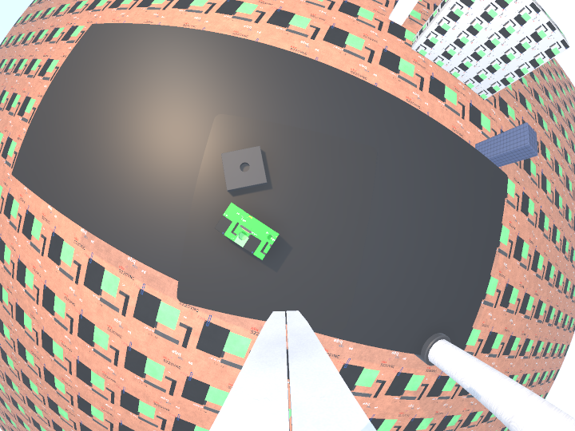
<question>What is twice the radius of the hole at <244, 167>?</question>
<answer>0.019 m</answer>
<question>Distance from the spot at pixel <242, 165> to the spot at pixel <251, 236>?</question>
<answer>0.145 m</answer>
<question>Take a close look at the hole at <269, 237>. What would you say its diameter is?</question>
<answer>0.010 m</answer>
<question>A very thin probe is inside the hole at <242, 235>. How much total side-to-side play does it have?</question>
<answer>0.016 m</answer>
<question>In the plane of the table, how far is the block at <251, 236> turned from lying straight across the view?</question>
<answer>33°</answer>
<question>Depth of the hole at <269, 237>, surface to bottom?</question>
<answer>0.007 m</answer>
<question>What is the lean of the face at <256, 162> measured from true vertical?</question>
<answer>90°</answer>
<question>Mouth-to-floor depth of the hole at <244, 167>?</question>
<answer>0.010 m</answer>
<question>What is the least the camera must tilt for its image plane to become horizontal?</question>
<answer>6°</answer>
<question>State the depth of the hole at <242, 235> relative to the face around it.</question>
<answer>0.011 m</answer>
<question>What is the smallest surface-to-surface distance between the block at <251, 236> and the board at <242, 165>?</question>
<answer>0.028 m</answer>
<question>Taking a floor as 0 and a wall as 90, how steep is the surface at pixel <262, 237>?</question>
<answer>1°</answer>
